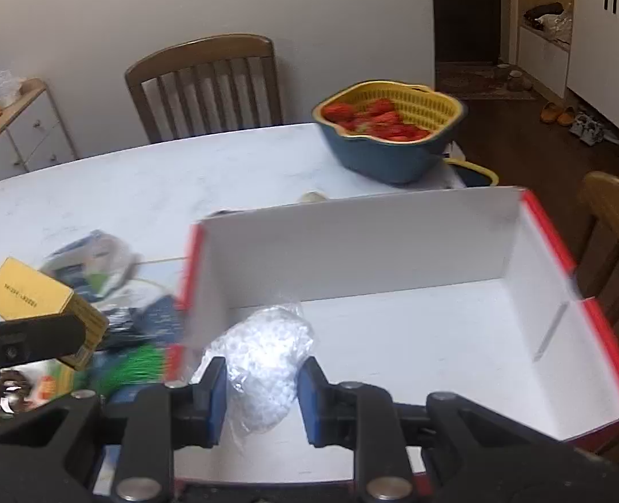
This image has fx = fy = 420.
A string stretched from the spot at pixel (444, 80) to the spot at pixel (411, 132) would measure 241.7 centimetres.
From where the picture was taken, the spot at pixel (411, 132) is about 52.1 centimetres away.
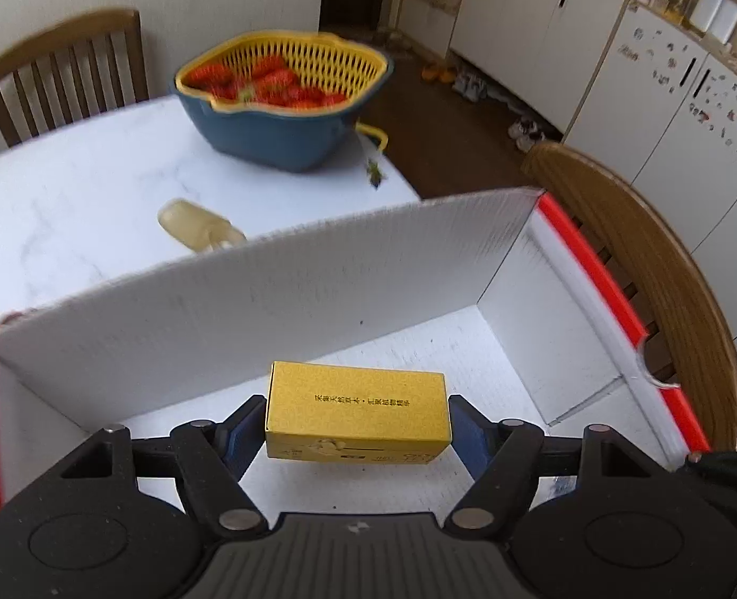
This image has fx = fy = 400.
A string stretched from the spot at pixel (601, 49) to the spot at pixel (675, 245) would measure 156.1 centimetres.
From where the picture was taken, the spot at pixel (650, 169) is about 130.5 centimetres away.
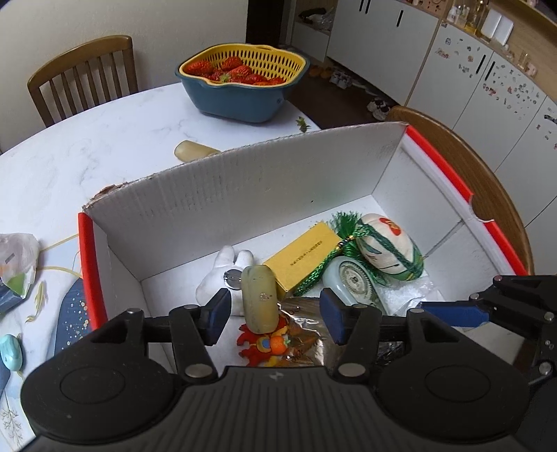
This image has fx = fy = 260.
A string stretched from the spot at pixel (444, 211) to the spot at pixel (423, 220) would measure 3.1 centimetres.
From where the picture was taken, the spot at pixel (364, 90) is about 202.6 centimetres away.
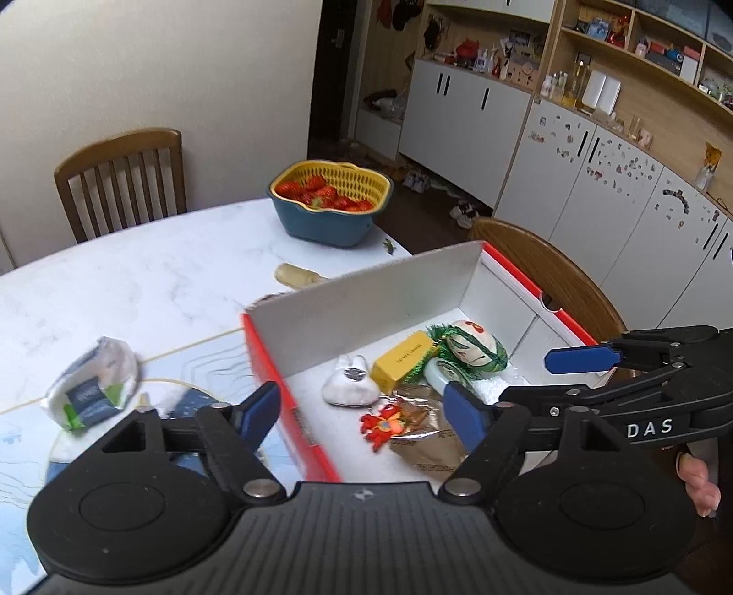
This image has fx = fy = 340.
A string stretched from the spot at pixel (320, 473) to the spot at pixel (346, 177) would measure 49.8 centimetres.
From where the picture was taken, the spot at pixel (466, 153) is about 203.3 centimetres away.
